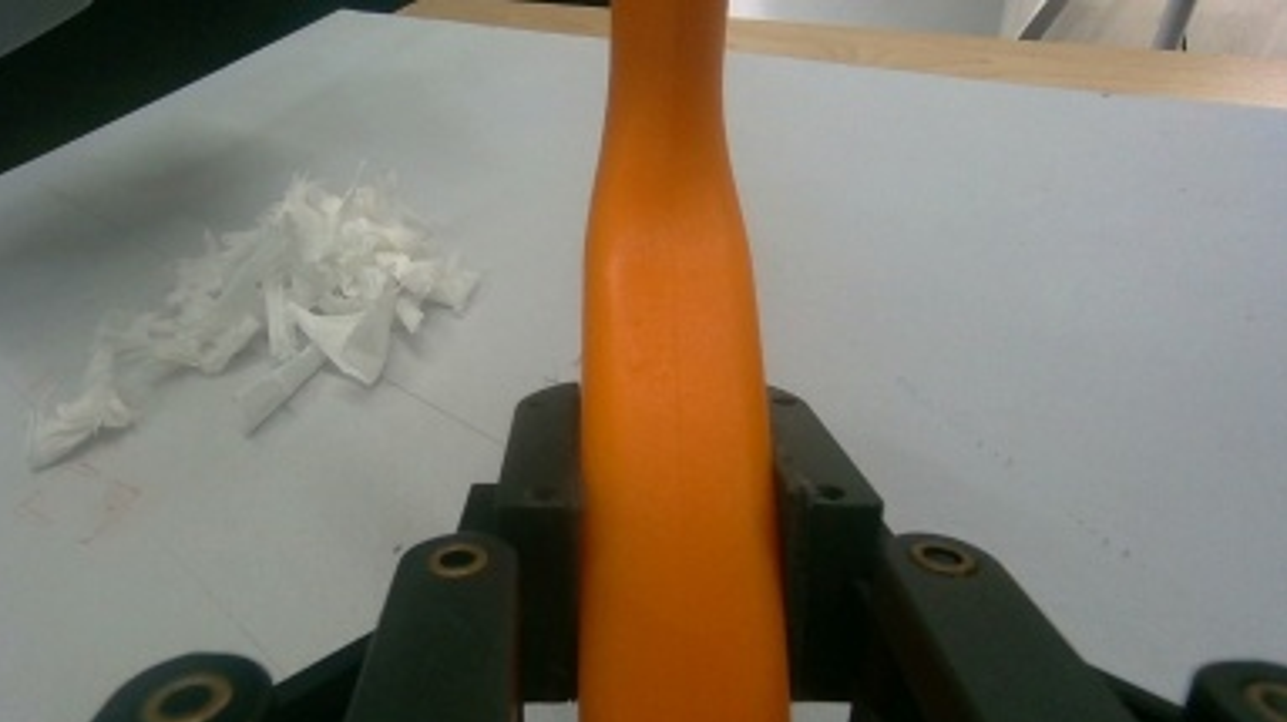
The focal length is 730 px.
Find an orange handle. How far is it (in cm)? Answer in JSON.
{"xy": [683, 602], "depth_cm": 7.7}
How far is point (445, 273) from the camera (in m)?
0.312
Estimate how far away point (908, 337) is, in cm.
24.2
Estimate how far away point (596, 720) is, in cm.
7.5
